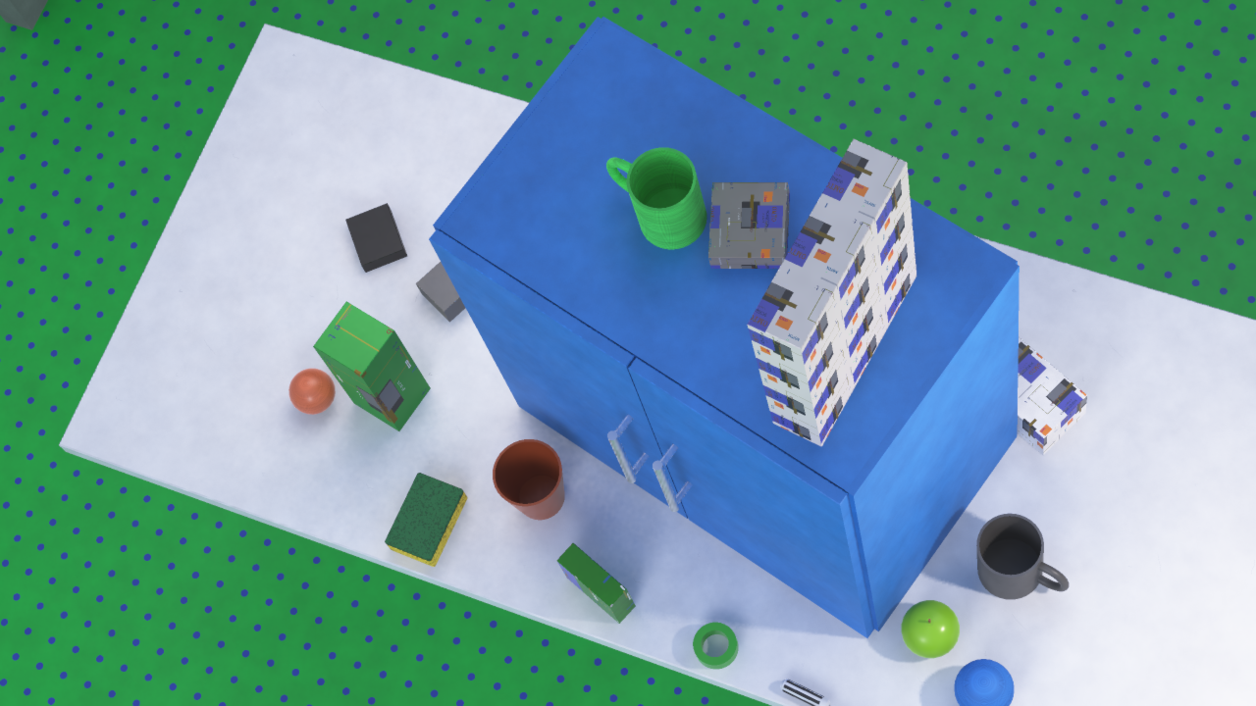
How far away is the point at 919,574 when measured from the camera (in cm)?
282.0

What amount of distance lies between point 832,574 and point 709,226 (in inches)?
16.66

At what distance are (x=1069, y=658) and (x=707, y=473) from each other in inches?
19.56

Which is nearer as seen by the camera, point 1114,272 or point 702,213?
point 702,213

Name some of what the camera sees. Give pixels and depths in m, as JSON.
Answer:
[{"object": "ball", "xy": [312, 391], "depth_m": 2.955}]

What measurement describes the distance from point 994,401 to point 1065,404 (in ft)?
0.620

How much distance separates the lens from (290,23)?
3.949 metres

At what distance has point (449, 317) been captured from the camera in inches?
118.56

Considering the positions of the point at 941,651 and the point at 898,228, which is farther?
the point at 941,651

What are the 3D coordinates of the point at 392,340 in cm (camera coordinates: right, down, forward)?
(-27.3, -1.4, 282.3)

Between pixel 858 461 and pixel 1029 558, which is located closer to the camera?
pixel 858 461

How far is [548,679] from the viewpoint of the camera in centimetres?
348.9

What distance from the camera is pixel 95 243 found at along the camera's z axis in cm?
385.3

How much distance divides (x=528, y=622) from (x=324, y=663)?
305mm

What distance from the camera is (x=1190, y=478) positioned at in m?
2.815

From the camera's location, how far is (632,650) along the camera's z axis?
9.309 feet

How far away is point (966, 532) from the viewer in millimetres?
2830

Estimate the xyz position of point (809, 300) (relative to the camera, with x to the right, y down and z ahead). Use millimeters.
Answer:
(158, -46, 2133)
